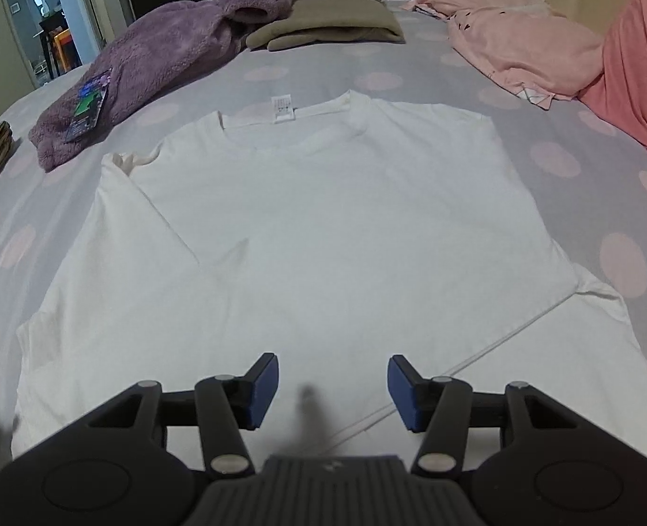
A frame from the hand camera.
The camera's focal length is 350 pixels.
Q1. farther from camera: pixel (391,318) than the white T-shirt at (330,224)? True or false?
A1. False.

Q2. Please estimate how far pixel (391,318) lies from the white T-shirt at (330,224).
A2. Approximately 88 millimeters.

Q3. Determine whether pixel (584,226) is positioned farther from the camera than pixel (457,304). True or false?
A3. True.

Q4. Does pixel (90,231) sit beyond the 220 millimeters mark from the camera? True or false?
A4. True.

